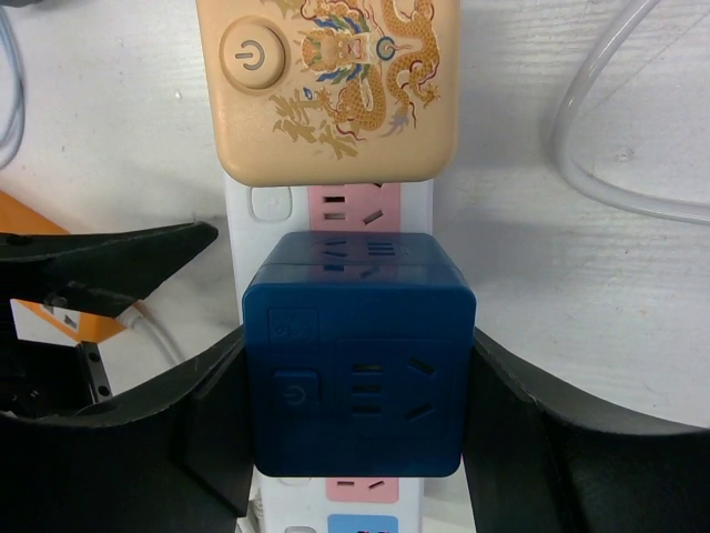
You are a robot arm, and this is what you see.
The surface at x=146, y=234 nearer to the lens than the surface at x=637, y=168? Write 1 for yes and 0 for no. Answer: 0
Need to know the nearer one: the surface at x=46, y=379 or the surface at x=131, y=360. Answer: The surface at x=46, y=379.
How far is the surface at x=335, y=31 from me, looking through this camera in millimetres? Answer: 96 millimetres.
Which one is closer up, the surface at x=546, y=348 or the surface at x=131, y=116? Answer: The surface at x=546, y=348.
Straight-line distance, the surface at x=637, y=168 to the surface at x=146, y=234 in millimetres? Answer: 209 millimetres.
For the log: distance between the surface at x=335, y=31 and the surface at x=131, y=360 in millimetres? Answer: 300 millimetres.
